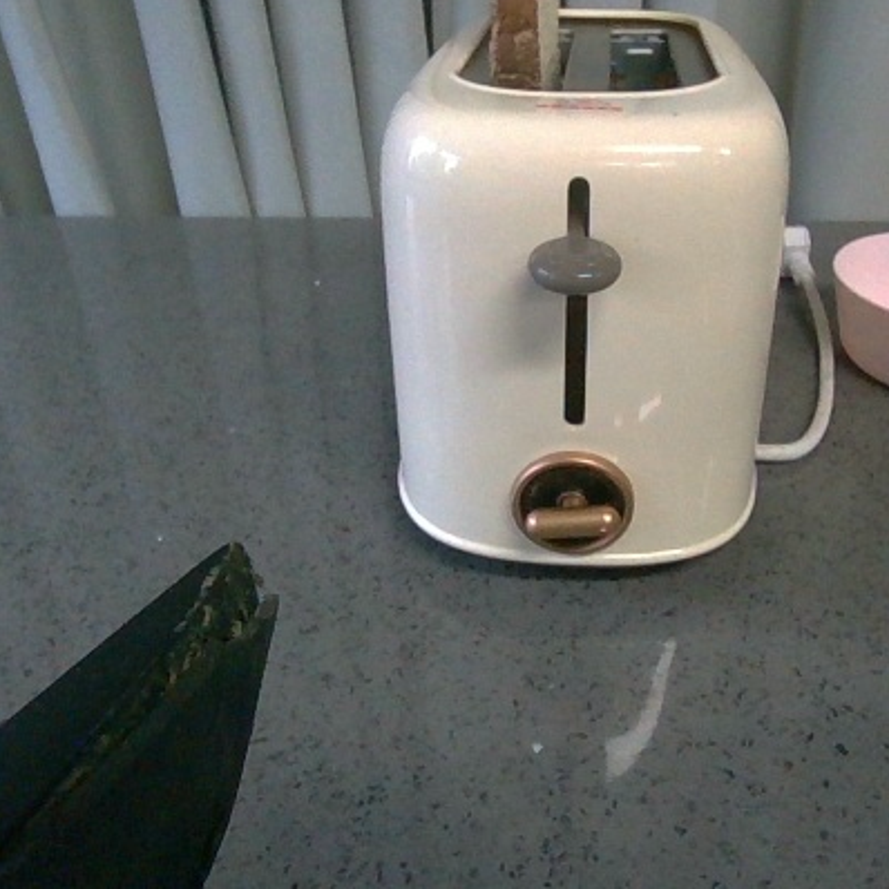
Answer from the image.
How much more must the gripper move forward for its fingers to be level with the cream toaster at (586, 231)? A rough figure will do.
=> 15 cm
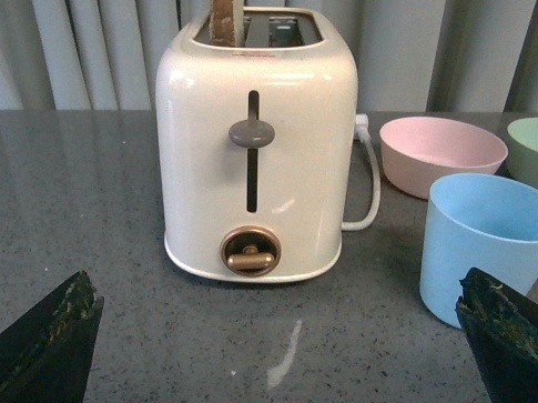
How much more must the gripper move forward for its fingers to be level with the light blue cup at (493, 223)? A rough figure will do.
=> 17 cm
